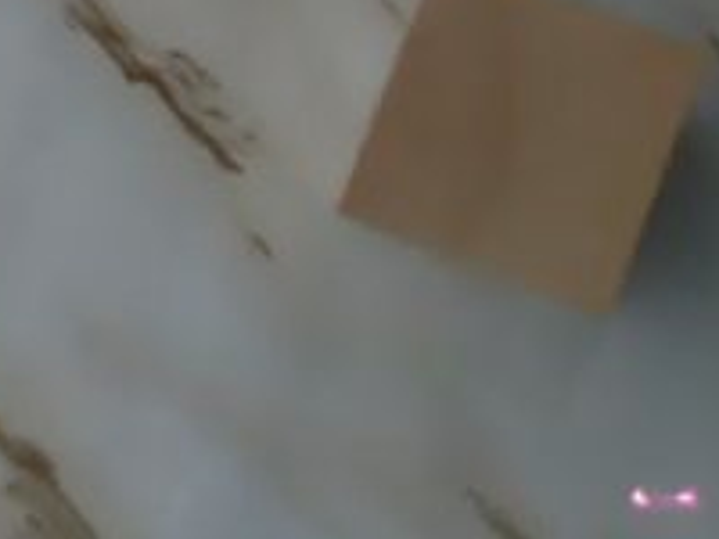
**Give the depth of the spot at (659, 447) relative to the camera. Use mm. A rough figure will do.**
It's 392 millimeters away.

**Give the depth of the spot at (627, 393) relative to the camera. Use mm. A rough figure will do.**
It's 391 millimeters away.

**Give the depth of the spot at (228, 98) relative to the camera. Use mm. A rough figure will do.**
It's 388 millimeters away.

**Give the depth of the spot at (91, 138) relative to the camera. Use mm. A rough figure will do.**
It's 388 millimeters away.

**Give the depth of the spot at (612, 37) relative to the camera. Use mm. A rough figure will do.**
It's 328 millimeters away.

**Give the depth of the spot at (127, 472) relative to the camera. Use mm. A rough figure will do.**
It's 390 millimeters away.

